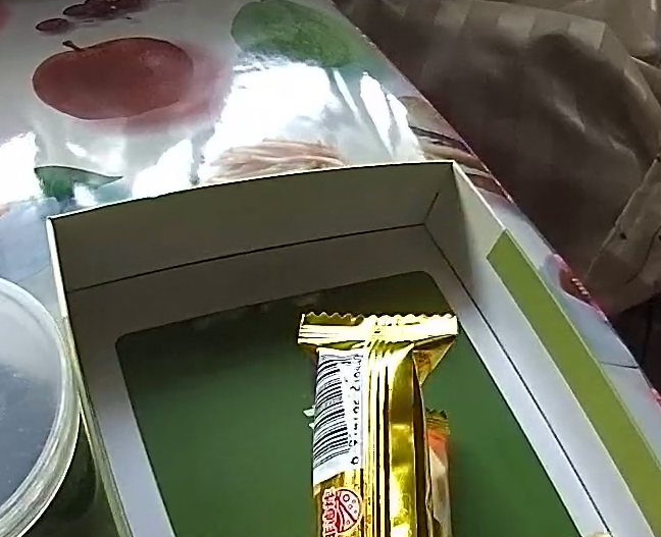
Prompt: From where the camera stands, is the long gold snack bar @ [373, 500] or the open green-bottomed box @ [223, 439] closer?
Response: The long gold snack bar is in front.

Prompt: is the point at [578, 34] further away than 40 cm from cam
Yes or no?
Response: yes

Prompt: What's the camera-distance offset of the point at [658, 89] beyond the point at [258, 275]?
Response: The point at [658, 89] is 28.7 cm farther back.

Prompt: The point at [63, 379] is how far from the camera?
Response: About 11.9 cm from the camera.

Prompt: Estimate the camera's range to the point at [518, 2].
Response: Its depth is about 58.5 cm.

